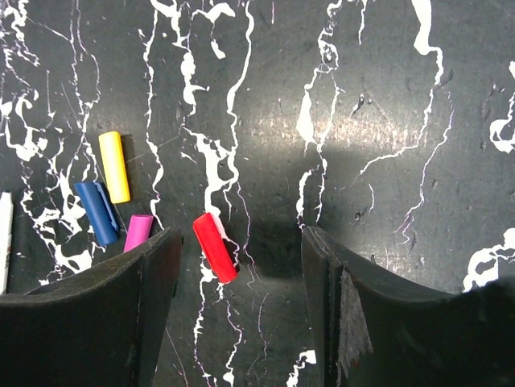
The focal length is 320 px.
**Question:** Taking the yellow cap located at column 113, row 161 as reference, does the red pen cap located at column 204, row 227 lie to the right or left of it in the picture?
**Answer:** Right

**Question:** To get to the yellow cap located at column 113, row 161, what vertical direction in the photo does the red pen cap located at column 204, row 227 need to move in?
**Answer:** Up

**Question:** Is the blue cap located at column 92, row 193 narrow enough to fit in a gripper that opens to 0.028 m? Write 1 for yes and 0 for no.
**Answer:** 1

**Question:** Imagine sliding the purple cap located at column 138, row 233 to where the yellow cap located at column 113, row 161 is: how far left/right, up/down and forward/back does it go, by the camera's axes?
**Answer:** Left by 0.014 m, up by 0.043 m, back by 0.003 m

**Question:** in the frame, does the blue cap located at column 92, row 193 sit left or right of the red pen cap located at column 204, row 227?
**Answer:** Left

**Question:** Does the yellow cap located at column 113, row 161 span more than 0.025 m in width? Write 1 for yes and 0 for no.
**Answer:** 0

